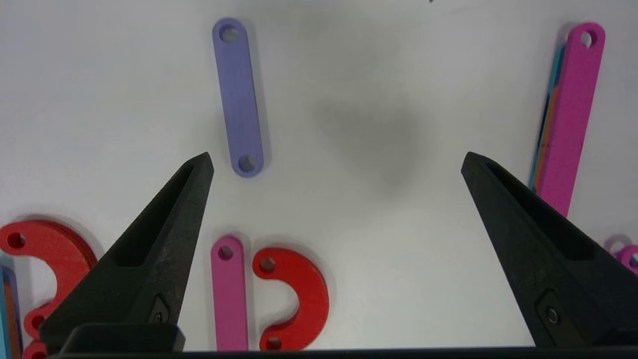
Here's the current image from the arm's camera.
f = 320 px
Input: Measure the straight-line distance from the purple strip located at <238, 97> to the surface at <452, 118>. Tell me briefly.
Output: Close to 5 inches.
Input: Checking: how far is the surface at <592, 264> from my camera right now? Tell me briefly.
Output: Close to 3 inches.
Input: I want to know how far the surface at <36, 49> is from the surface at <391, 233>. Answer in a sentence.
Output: They're about 9 inches apart.
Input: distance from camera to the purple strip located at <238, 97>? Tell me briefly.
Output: Depth: 7 inches.
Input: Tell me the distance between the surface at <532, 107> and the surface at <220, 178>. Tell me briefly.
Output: Roughly 8 inches.
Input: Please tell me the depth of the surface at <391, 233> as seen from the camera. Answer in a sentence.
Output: I'd say 8 inches.
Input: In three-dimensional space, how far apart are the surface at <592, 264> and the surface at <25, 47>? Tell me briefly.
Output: Approximately 11 inches.
